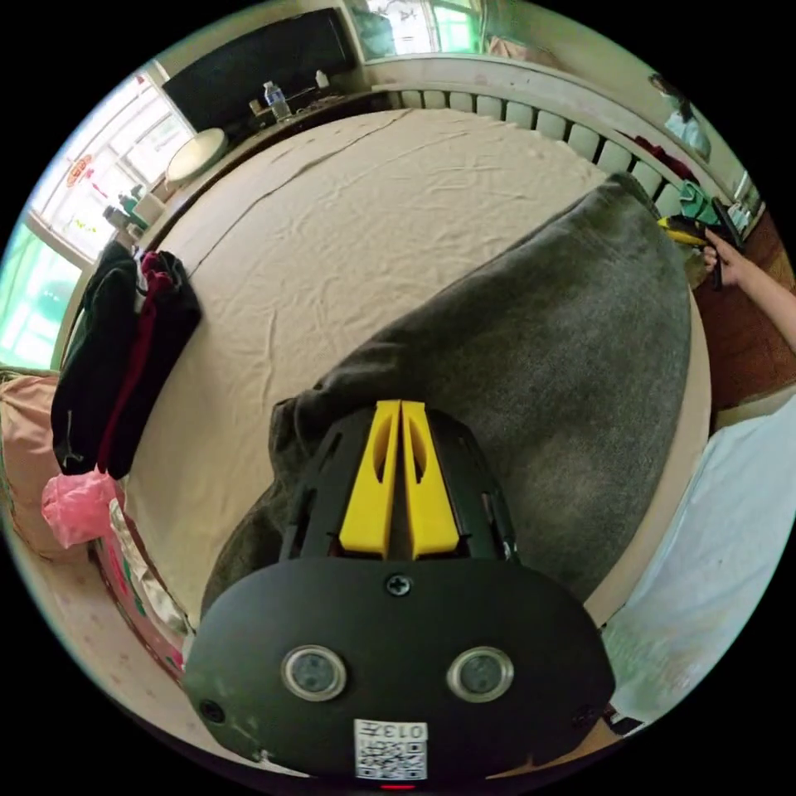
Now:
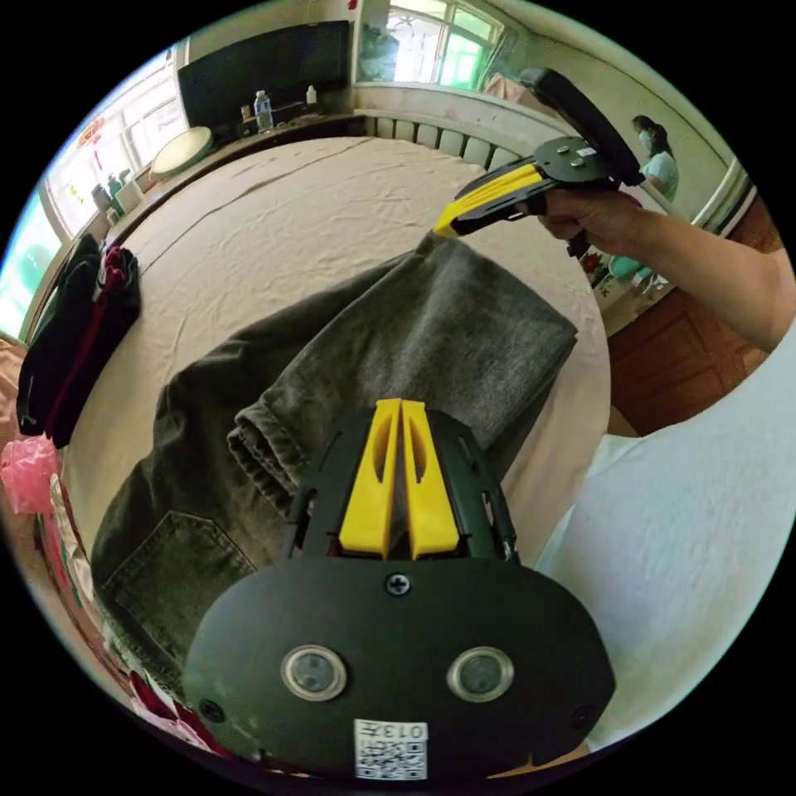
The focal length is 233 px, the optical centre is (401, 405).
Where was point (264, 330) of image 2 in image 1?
[421, 325]
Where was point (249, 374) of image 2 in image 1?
[412, 383]
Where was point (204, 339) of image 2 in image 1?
[313, 340]
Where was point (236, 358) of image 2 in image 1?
[394, 364]
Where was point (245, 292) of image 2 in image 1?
[355, 277]
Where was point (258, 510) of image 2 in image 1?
hidden
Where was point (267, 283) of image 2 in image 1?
[384, 266]
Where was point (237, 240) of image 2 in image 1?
[315, 220]
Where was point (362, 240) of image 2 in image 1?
[479, 214]
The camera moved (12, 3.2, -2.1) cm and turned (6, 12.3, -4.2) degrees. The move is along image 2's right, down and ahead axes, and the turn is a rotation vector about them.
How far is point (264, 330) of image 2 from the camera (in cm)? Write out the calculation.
Match in image 1: (421, 325)
Lens distortion: too large to triangulate
Depth ≈ 20.5 cm
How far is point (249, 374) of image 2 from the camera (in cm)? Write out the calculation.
Match in image 1: (412, 383)
Lens distortion: too large to triangulate
Depth ≈ 19.9 cm
